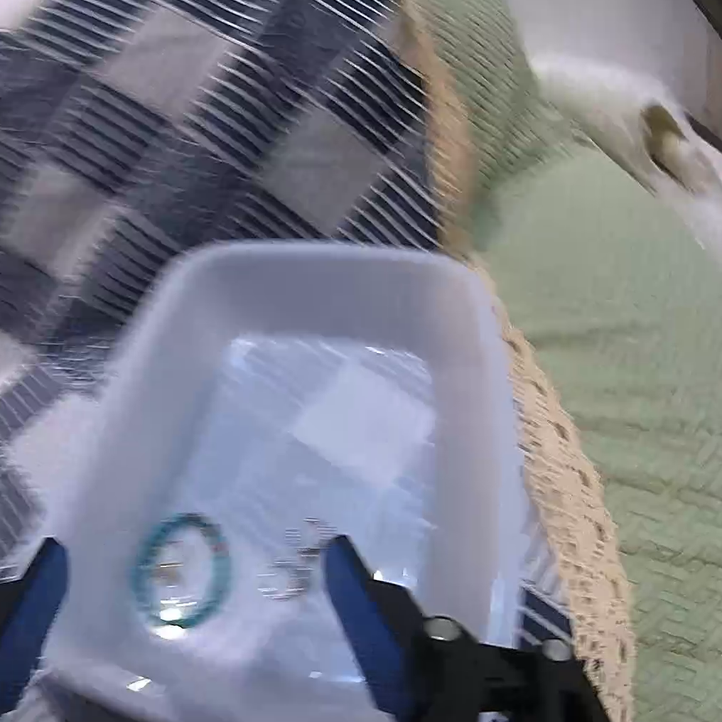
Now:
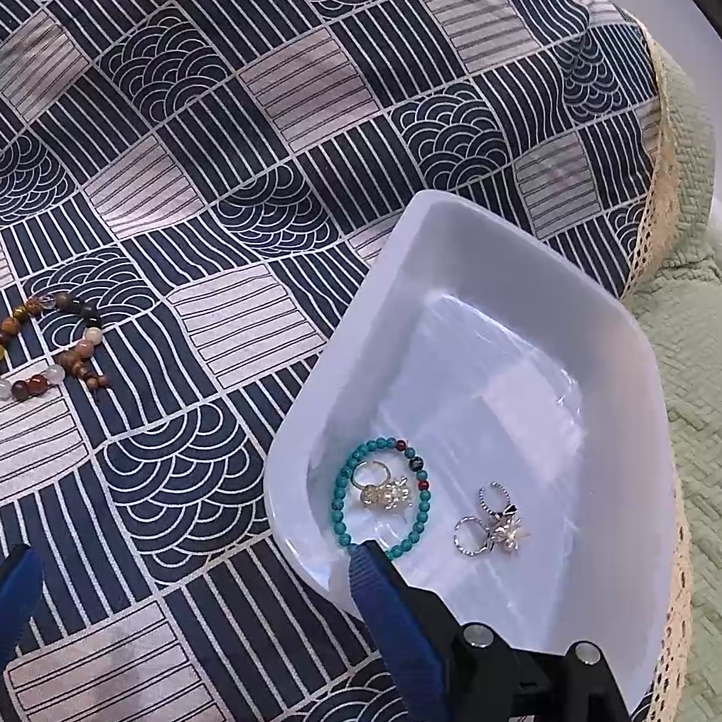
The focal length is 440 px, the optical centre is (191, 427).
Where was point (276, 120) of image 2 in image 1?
[39, 260]
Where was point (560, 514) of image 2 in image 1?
[408, 518]
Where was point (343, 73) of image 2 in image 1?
[68, 192]
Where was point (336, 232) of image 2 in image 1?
hidden
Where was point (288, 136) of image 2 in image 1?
[55, 269]
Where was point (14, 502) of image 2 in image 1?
out of view
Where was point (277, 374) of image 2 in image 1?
hidden
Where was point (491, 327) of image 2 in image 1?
[305, 348]
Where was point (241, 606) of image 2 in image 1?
hidden
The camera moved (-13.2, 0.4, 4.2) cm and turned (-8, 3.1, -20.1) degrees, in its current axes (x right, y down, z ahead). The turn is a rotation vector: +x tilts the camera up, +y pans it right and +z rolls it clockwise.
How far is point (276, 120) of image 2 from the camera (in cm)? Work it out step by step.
In image 1: (39, 260)
Lens distortion: too large to triangulate
Estimated depth: about 24.6 cm
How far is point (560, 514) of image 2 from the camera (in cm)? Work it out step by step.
In image 1: (408, 518)
Lens distortion: too large to triangulate
Estimated depth: about 18.9 cm
